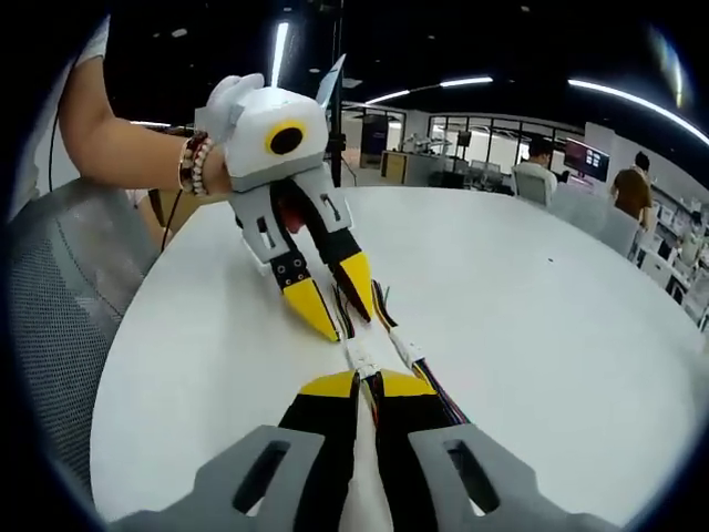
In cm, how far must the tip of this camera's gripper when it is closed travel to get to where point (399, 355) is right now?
3.1

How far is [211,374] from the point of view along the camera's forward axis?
0.12 m

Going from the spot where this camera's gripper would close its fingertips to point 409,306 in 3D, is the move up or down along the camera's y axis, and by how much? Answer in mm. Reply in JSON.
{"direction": "up", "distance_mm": 25}

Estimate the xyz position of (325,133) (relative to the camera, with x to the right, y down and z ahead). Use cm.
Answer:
(-2.6, -9.8, 14.5)

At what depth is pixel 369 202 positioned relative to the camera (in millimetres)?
508

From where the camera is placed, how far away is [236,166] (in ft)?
0.42

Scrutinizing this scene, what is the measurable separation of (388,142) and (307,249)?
5969mm

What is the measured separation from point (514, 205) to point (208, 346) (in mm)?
942

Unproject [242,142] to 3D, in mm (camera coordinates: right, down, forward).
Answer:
(-74, -79, 115)

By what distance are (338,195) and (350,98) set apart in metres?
6.25

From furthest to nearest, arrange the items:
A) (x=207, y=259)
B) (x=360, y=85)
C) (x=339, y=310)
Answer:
(x=360, y=85) > (x=207, y=259) > (x=339, y=310)

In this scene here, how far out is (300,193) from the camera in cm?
17.4

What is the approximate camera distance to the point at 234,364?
0.13m

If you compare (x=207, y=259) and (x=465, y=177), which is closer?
(x=207, y=259)

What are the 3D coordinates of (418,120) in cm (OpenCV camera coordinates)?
(149.6, -400.6, 515.4)

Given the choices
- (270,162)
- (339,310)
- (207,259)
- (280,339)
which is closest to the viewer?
(270,162)

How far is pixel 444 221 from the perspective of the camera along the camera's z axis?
426 millimetres

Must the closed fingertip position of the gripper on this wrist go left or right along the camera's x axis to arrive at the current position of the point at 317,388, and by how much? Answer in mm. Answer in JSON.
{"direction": "left", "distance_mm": 30}

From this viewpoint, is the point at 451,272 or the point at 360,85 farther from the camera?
the point at 360,85

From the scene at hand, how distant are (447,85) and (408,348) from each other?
5.54m

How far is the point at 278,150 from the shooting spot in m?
0.13

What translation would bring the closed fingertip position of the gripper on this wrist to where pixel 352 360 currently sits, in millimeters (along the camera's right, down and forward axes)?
(-17, 3, 18)

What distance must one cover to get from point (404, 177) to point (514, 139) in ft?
10.07

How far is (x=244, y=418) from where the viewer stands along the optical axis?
4.01 inches

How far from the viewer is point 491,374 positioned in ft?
0.45

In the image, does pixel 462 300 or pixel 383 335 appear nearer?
pixel 383 335

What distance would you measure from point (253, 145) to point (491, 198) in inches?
33.48
